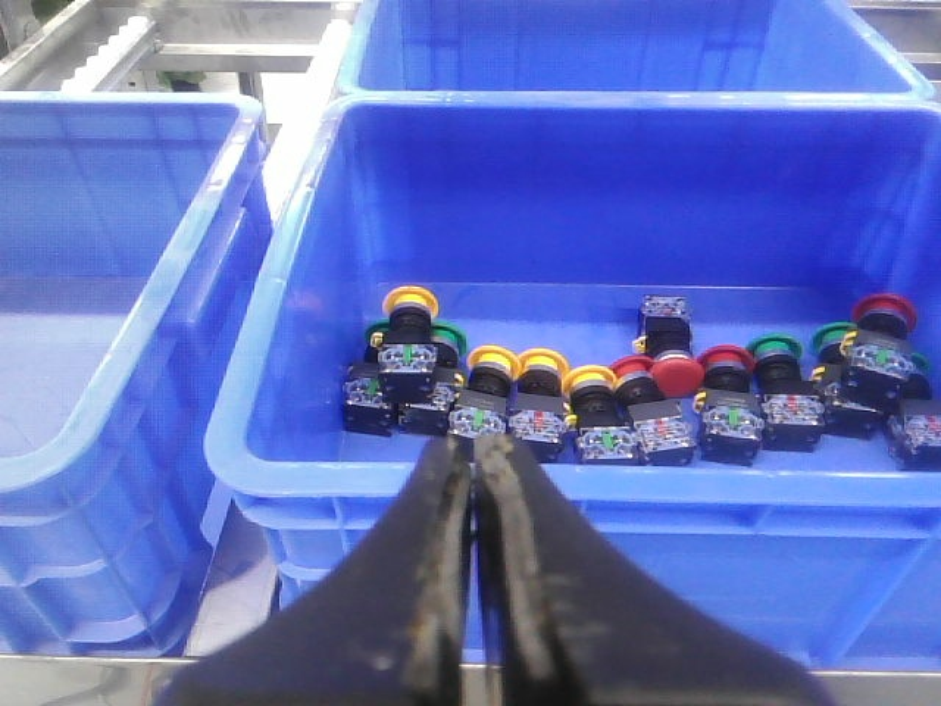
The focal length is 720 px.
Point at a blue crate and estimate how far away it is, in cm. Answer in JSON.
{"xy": [136, 221], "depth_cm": 56.1}
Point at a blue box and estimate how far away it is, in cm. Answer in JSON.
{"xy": [544, 214], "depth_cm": 55.1}
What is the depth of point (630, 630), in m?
0.062
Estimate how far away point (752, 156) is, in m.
0.515
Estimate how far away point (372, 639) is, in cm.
6.1
